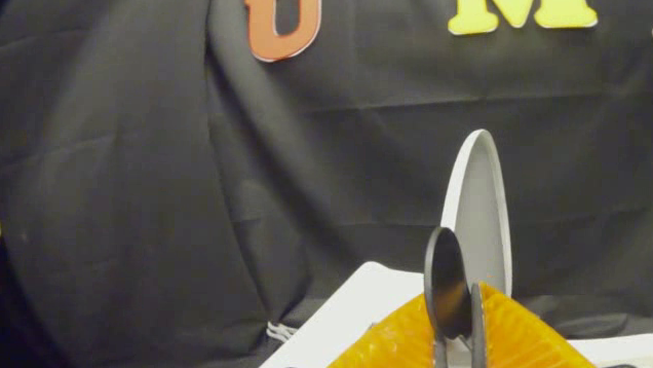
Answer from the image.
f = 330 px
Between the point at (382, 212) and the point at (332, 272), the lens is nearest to the point at (382, 212).
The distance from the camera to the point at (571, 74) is sixty-five centimetres.
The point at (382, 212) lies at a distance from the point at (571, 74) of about seventy-six centimetres.
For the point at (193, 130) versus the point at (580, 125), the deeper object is the point at (193, 130).
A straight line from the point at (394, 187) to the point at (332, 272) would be fifty-three centimetres long.
